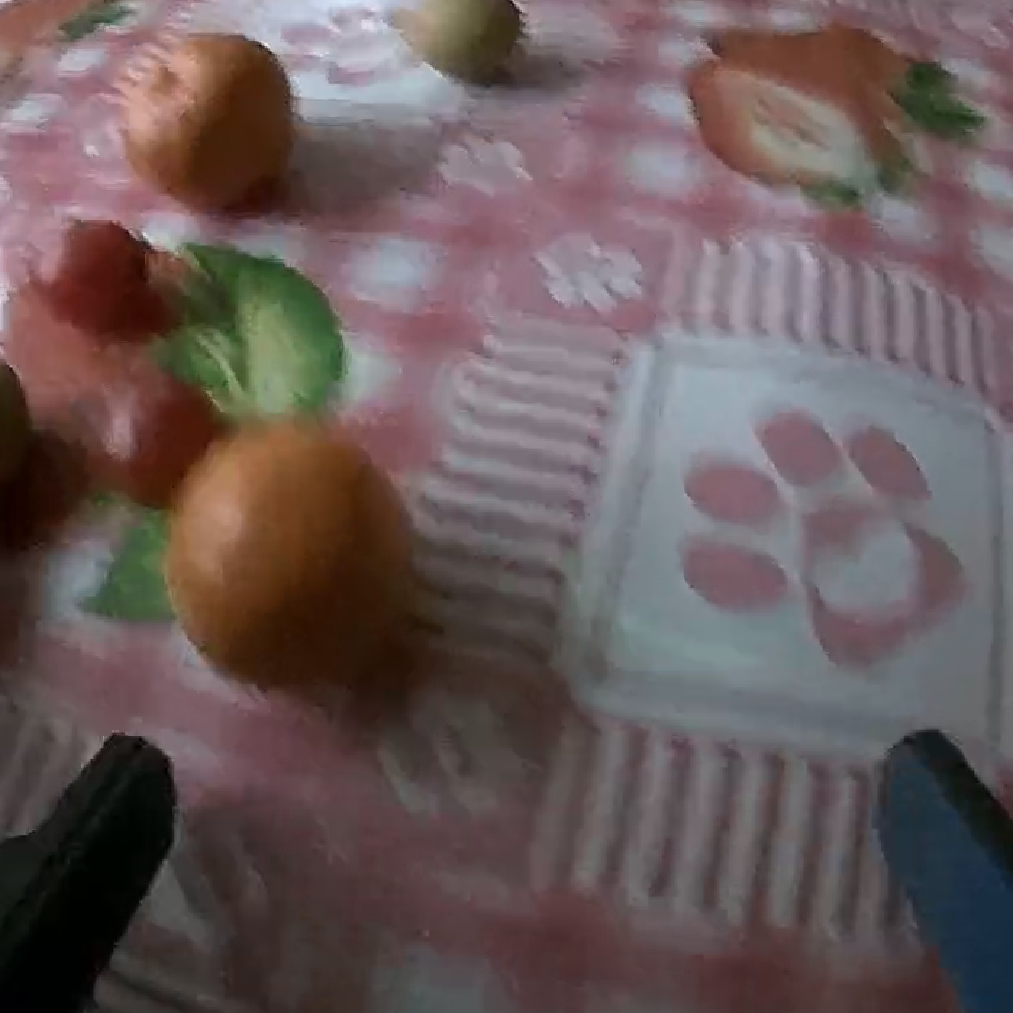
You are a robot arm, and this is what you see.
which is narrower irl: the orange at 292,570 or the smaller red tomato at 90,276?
smaller red tomato
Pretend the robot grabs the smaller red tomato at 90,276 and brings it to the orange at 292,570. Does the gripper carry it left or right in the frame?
right
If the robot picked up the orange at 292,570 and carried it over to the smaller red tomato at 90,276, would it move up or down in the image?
up
